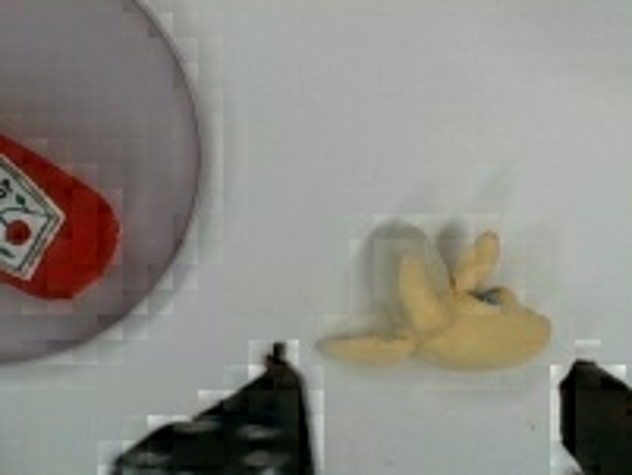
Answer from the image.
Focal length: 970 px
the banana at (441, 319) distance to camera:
22.3 inches.
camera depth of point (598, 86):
23.4 inches.
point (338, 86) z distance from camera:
22.8 inches.
